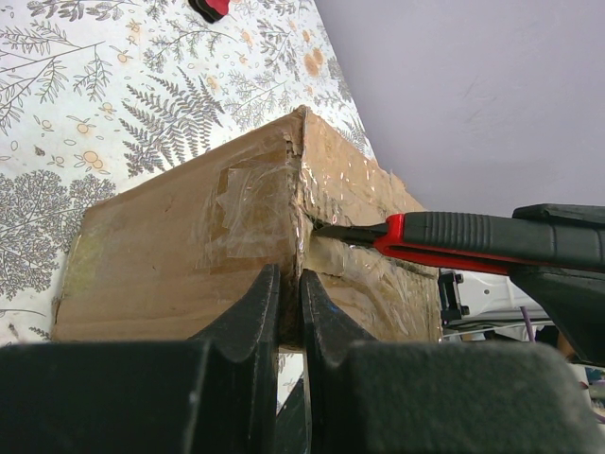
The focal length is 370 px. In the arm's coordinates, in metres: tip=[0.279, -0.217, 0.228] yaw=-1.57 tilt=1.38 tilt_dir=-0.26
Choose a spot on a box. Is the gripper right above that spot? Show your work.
Box: at (171, 251)
Going straight down, the gripper lands at: (71, 318)
Offset right in the image ≈ -0.012 m, after correcting for the viewing angle (in raw pixels, the point is right of the landing spot)
Offset up in the image ≈ 0.021 m
Image right, in the arm's axes = (cos(yaw), sin(yaw)) = (cos(-1.57), sin(-1.57)) = (0.001, -1.000)
Image up, in the arm's axes = (-sin(yaw), cos(yaw)) = (1.000, 0.001)
Move = offset right × image right + offset up × image up = -0.012 × (0.001, -1.000) + 0.021 × (1.000, 0.001) = (0.021, 0.012) m
New position = tip + move = (0.279, -0.217) + (0.021, 0.012) = (0.300, -0.205) m
Length of the move = √(0.021² + 0.012²) = 0.024 m
Lined up (within 0.02 m)? 0.024 ≥ 0.02, so no
